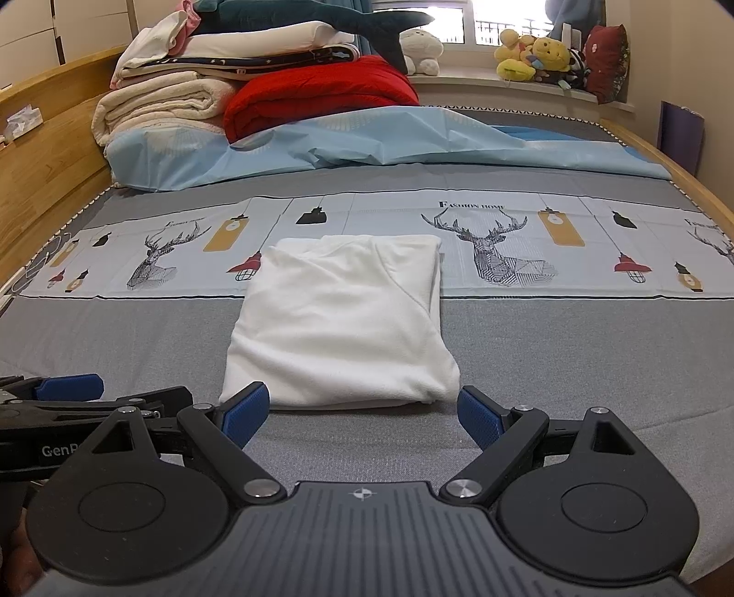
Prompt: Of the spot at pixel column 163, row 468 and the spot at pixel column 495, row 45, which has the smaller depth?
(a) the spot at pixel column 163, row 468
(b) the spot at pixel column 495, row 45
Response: (a) the spot at pixel column 163, row 468

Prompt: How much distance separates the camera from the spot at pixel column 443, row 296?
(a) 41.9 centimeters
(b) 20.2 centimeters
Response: (a) 41.9 centimeters

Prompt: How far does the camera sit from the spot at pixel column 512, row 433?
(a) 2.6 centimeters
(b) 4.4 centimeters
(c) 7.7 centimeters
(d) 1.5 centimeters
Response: (c) 7.7 centimeters

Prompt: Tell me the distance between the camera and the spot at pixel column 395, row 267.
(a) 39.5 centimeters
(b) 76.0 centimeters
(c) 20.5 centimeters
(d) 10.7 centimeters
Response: (a) 39.5 centimeters

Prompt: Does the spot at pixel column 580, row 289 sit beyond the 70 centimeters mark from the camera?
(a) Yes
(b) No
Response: (b) No

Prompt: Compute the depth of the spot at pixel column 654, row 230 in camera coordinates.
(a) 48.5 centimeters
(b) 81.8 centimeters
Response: (a) 48.5 centimeters

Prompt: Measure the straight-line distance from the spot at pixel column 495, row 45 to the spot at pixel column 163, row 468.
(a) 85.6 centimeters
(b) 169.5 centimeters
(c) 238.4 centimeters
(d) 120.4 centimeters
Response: (c) 238.4 centimeters

